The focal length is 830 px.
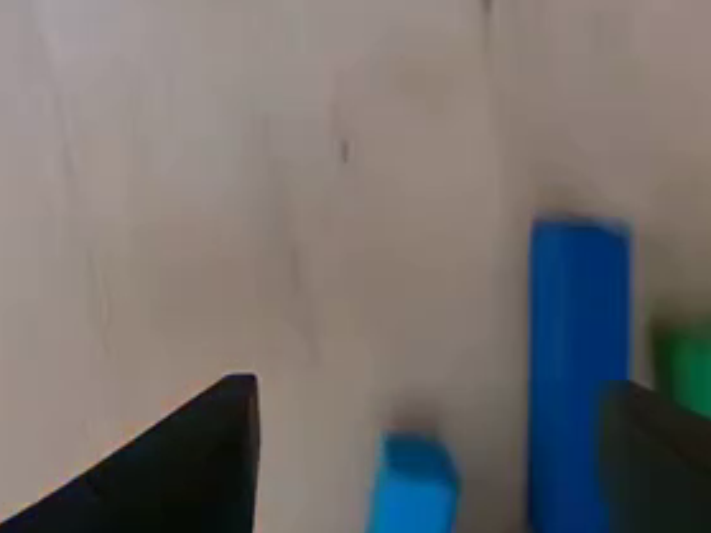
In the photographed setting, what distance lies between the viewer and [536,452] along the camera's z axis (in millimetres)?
187

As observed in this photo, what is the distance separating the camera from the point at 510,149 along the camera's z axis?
0.608 feet

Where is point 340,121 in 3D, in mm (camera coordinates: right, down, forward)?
(-4, -32, 183)

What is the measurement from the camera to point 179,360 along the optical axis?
187 mm

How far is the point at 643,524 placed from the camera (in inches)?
3.60

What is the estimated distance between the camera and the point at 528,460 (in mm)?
192

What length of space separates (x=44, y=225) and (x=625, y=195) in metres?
0.130

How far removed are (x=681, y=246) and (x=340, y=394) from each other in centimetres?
8.5

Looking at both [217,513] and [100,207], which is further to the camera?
[100,207]

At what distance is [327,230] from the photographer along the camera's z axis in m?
0.185

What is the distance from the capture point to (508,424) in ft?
0.633

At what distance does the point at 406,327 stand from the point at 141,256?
6.2 cm

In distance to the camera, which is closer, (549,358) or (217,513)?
(217,513)

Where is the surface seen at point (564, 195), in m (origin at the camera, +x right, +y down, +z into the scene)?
(0.047, -0.016, 0.187)

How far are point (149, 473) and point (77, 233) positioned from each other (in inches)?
4.64

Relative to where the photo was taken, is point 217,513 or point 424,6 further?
point 424,6

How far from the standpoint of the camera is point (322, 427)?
0.626ft

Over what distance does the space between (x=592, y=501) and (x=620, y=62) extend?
9.6 cm

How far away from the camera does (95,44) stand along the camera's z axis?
0.584 feet

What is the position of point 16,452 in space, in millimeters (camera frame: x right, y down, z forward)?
(-79, 43, 188)

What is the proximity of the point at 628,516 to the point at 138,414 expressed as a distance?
124 millimetres
